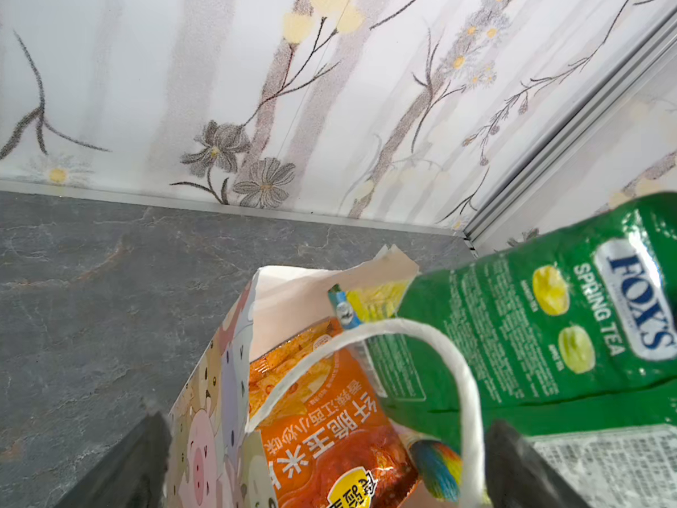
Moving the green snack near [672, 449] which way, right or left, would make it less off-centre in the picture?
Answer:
Left
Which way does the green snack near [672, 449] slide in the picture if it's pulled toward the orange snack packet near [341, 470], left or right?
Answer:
Left
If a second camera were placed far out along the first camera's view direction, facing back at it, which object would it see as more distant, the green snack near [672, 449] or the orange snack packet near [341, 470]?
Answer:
The green snack
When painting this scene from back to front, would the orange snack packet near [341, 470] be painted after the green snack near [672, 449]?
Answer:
No
